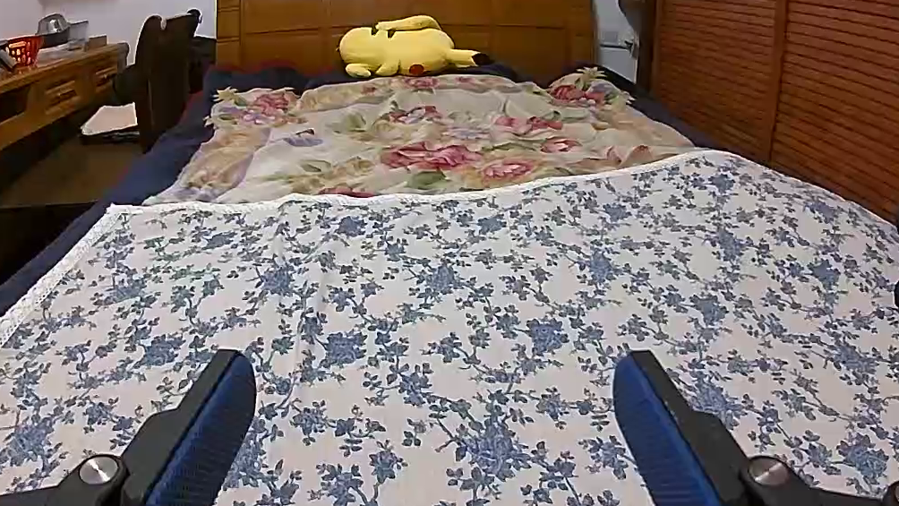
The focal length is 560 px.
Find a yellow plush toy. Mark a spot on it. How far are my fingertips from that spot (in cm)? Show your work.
Where the fingertips would meet: pixel (433, 362), depth ≈ 13.1 cm
Yellow plush toy: pixel (403, 47), depth ≈ 177.1 cm
Ahead = object depth - fingertip depth = 177.1 - 13.1 = 164.0 cm
Right of the fingertips ≈ -10.1 cm
Down from the fingertips ≈ -60.1 cm
Straight-line distance = √(ahead² + right² + down²) = √(164.0² + (-10.1)² + (-60.1)²) = 175.0 cm
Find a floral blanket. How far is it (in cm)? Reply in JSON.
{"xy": [430, 136], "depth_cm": 132.5}
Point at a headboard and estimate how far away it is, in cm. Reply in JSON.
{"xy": [403, 2], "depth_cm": 190.0}
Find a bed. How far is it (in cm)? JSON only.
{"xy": [448, 315], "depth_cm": 62.8}
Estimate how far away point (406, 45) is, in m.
1.772
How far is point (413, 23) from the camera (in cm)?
181.5
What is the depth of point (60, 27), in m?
1.754
